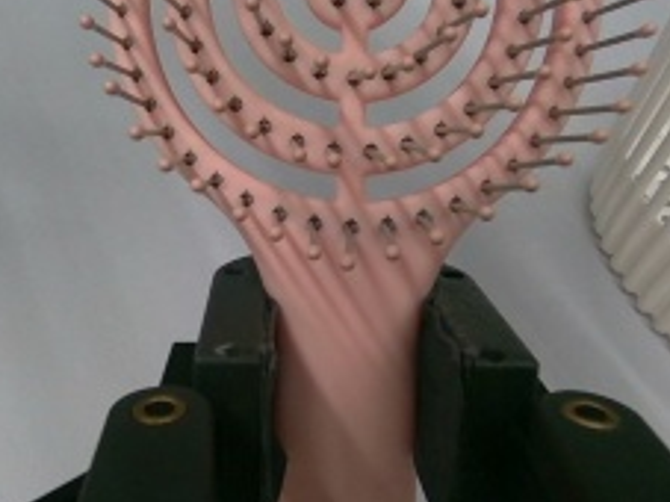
Distance from camera: which is greater, pixel x=641, y=157 or the brush handle at x=343, y=494?

pixel x=641, y=157

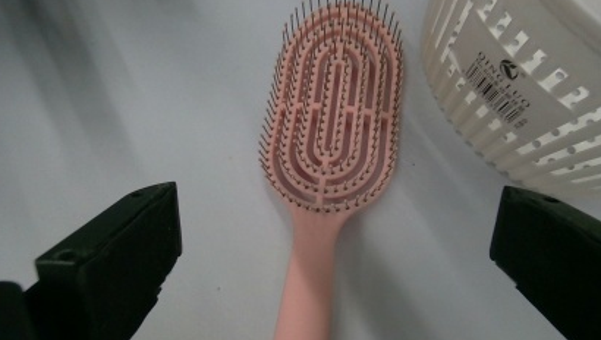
Distance from camera: which is greater, the basket at x=526, y=81 or pixel x=205, y=75?

pixel x=205, y=75

